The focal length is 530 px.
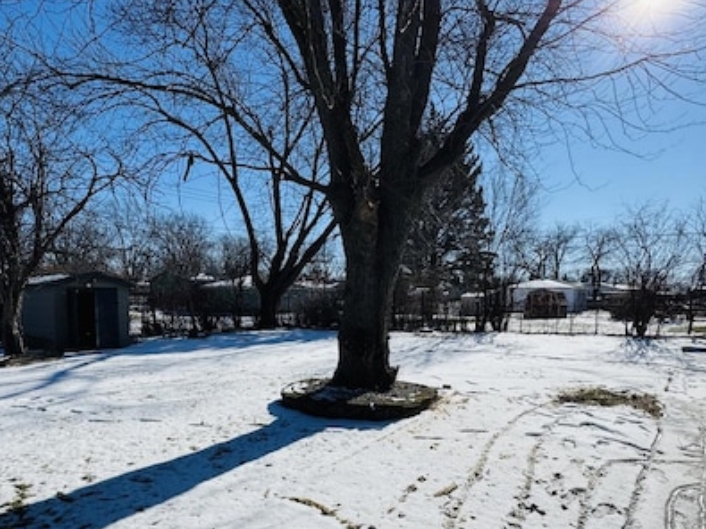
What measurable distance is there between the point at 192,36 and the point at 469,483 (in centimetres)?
446

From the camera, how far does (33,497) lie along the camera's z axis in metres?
3.31

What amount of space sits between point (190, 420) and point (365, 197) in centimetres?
319

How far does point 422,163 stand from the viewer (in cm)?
670

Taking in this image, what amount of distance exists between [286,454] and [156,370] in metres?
5.74

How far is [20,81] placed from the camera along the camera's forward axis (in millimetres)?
5029

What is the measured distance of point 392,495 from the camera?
352 cm

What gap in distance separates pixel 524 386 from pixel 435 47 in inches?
185

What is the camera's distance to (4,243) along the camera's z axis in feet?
37.9

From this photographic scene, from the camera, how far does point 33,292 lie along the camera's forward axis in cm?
1459

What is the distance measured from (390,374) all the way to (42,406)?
4.35m

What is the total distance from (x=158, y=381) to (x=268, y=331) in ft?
32.8

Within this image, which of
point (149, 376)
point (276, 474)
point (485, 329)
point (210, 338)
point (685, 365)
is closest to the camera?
point (276, 474)

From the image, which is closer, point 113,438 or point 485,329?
point 113,438

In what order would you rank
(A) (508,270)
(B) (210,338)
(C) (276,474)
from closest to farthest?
(C) (276,474) < (B) (210,338) < (A) (508,270)

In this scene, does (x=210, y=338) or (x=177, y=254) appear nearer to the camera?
(x=210, y=338)

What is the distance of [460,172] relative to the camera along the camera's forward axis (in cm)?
1205

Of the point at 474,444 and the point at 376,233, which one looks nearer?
the point at 474,444

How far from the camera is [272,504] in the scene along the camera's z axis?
129 inches

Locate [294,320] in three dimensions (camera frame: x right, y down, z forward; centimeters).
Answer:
(-242, 233, 2110)

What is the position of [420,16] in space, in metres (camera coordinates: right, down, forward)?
(0.70, -2.63, 6.18)

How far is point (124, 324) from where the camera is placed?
49.0 ft

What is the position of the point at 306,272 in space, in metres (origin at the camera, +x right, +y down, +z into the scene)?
(-2.78, 0.59, 30.93)
